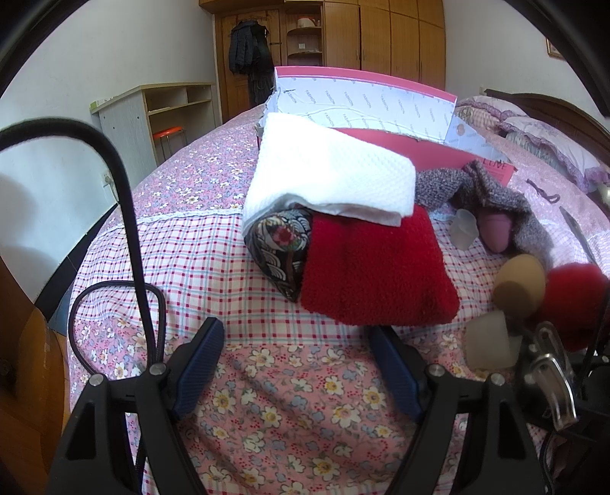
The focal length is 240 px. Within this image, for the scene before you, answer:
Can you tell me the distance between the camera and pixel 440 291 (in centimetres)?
8.7

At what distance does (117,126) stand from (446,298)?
4.960ft

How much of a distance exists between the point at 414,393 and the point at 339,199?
90 mm

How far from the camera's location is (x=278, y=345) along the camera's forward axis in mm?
106

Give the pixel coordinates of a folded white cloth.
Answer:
(328,179)

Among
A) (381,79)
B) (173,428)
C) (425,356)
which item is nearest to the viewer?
(173,428)

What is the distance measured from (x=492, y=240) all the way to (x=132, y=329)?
10.39 inches

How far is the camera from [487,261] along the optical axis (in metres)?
0.136

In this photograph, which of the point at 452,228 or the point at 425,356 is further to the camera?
the point at 452,228

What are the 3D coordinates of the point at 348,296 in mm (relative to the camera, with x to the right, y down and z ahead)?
(24, 16, 103)

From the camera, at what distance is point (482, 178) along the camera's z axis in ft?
0.433

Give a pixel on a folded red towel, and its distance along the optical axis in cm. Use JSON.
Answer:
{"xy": [374, 267], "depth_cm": 9.9}

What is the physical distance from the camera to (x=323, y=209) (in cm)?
11.4

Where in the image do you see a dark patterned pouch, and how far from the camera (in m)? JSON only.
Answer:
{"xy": [280, 248], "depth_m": 0.113}

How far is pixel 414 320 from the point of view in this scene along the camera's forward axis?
9.3 centimetres

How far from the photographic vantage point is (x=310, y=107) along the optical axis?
0.286 metres

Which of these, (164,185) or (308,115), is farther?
(308,115)

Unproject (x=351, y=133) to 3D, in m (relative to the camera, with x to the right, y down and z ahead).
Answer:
(0.045, -0.104, 0.166)

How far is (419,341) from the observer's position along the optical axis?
0.337 feet

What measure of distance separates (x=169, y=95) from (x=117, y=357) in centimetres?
178.0
